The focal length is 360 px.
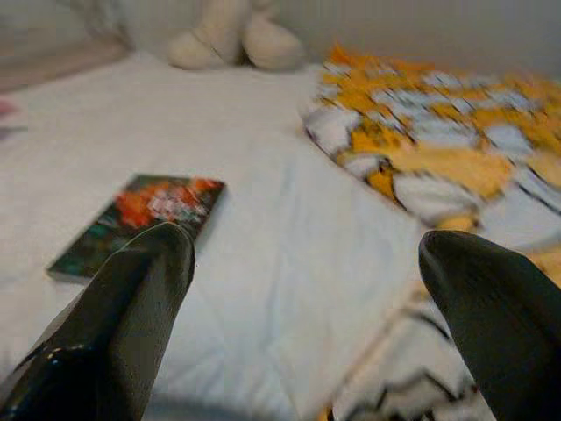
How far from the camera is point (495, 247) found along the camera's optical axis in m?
0.08

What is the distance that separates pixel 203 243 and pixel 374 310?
0.660 feet

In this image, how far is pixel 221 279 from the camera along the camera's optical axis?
14.38 inches

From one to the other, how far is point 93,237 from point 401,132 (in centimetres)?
55.1

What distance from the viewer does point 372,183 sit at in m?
0.51

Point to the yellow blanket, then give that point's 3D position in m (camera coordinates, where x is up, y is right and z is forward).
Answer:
[438, 149], at (0.094, 0.254, 0.569)

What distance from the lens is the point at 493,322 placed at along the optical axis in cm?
7.2

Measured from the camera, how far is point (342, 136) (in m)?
0.60

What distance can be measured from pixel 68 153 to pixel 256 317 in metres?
0.48

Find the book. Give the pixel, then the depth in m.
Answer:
(140, 219), 0.430 m

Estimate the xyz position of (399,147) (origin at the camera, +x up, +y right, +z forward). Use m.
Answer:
(0.095, 0.189, 0.564)

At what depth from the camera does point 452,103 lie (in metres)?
0.84

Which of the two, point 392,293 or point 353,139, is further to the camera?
point 353,139

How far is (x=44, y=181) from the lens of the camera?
529mm

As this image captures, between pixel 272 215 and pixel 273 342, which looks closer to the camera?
pixel 273 342

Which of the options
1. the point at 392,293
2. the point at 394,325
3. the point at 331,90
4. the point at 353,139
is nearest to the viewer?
the point at 394,325

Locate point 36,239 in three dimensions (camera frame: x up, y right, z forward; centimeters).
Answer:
(-3.7, -28.6, 41.5)

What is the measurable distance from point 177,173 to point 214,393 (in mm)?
348

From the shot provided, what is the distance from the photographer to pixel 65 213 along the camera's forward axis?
0.46m
